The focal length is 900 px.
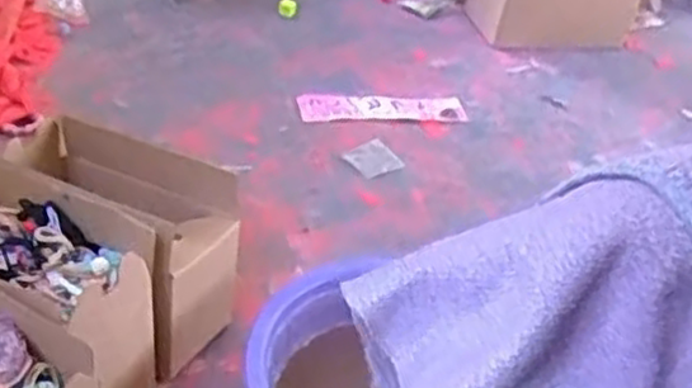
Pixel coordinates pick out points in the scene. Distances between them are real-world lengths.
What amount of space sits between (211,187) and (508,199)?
0.496m

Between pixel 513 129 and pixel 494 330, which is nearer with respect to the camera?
pixel 494 330

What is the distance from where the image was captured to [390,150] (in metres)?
1.205

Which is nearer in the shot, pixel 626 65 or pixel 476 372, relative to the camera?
pixel 476 372

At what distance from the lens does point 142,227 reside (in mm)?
711

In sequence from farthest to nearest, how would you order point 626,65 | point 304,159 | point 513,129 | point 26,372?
point 626,65 > point 513,129 > point 304,159 > point 26,372

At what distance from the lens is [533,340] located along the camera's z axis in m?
0.296

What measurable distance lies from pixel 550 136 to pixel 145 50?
60.1 centimetres

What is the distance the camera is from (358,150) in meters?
1.202

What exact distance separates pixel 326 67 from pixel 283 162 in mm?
263

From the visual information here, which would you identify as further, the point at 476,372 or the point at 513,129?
the point at 513,129

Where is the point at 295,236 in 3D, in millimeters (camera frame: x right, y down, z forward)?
(-58, 49, 1030)

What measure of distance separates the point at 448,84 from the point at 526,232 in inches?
43.29

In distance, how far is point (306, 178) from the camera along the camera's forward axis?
113.4cm

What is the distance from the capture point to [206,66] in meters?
1.360

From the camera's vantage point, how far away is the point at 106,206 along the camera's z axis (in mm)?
719

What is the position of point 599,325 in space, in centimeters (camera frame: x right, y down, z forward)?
(8.3, 4.4, 30.8)

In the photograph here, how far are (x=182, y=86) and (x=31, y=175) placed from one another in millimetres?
584

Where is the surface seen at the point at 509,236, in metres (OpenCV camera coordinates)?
(0.054, 0.015, 0.311)

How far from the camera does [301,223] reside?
1052 millimetres

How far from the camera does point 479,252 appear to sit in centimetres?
31.2

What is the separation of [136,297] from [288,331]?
148mm

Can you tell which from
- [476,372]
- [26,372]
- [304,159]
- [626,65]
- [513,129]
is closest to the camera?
[476,372]
